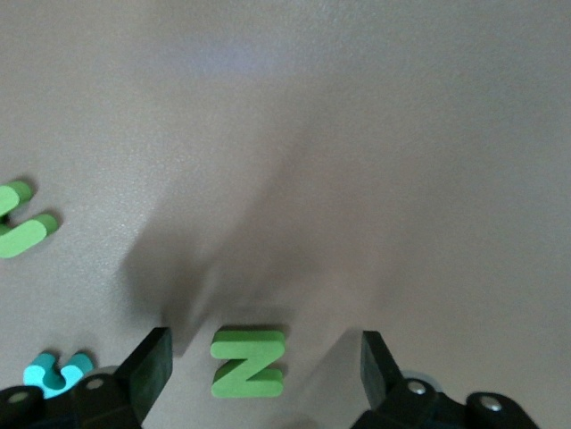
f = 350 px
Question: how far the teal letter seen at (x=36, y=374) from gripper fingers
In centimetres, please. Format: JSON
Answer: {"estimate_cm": 9.7}

